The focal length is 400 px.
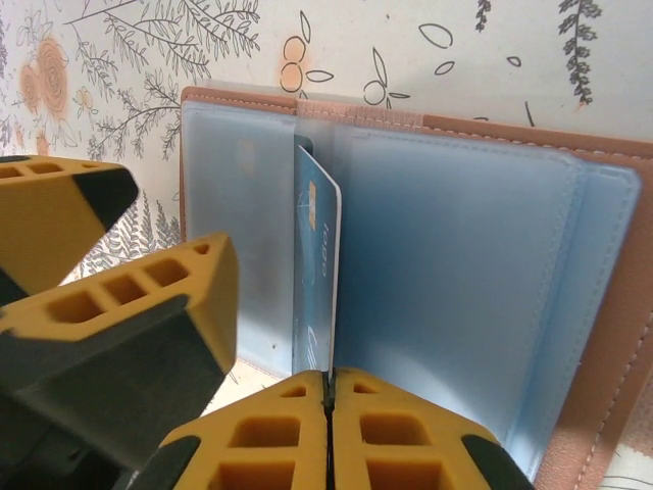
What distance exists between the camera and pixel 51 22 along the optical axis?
0.739 ft

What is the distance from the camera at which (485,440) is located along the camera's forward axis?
62 mm

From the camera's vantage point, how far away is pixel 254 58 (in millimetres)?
135

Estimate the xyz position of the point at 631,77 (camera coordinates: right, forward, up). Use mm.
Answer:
(58, 76, 32)

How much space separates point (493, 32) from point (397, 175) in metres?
0.040

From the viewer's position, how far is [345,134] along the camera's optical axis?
11.8 centimetres

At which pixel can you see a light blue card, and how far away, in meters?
[318, 265], 0.110 meters

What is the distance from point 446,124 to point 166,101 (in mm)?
126

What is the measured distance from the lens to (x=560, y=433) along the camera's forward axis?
9.7 cm

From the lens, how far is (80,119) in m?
0.228

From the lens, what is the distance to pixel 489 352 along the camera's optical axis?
0.104 m

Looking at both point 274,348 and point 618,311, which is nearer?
point 618,311

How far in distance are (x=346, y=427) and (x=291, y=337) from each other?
0.086 meters

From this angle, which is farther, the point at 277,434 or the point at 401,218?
the point at 401,218

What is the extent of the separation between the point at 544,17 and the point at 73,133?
250 millimetres

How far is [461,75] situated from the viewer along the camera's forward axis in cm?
9.5

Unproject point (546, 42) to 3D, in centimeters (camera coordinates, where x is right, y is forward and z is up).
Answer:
(4.6, 8.3, 4.2)

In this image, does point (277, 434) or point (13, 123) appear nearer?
point (277, 434)
